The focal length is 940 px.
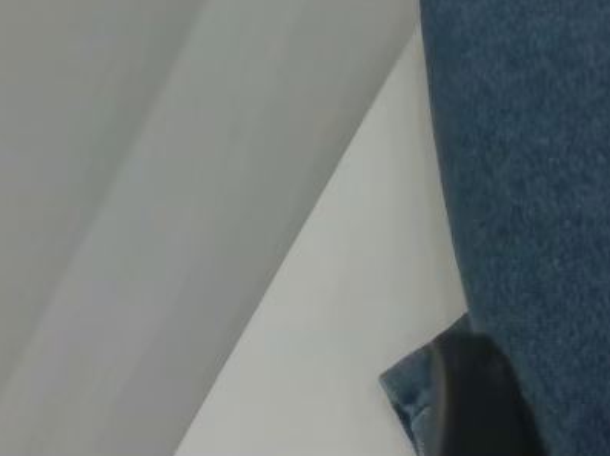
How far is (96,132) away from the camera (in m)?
0.320

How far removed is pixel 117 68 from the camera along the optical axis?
31.4 centimetres

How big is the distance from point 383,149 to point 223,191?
0.060 m

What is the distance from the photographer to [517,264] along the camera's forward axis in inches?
8.96

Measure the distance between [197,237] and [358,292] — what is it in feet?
0.214

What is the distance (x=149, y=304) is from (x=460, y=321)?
4.43 inches

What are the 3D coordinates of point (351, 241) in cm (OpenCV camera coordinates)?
(1.4, 0.4, 29.1)

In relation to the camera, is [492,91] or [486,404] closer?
[486,404]

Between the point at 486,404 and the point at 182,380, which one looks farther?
the point at 182,380

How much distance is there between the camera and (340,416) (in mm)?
281

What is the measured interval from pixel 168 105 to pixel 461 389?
0.235 meters

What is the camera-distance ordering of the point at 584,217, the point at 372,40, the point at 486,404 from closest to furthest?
1. the point at 486,404
2. the point at 584,217
3. the point at 372,40

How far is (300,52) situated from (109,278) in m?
0.103

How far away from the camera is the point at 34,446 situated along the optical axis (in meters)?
0.335

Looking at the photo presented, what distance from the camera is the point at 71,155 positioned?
0.319 m

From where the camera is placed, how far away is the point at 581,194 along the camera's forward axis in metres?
0.223

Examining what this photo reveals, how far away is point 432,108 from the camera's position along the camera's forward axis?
0.824 ft

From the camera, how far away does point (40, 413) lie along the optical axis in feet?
1.097

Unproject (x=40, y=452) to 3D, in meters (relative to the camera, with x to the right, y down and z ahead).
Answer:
(-0.093, 0.079, 0.333)

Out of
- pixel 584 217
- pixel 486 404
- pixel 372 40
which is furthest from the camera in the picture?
pixel 372 40

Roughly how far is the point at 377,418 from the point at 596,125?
10.6 cm

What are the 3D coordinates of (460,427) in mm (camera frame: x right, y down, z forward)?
(16, 21, 100)
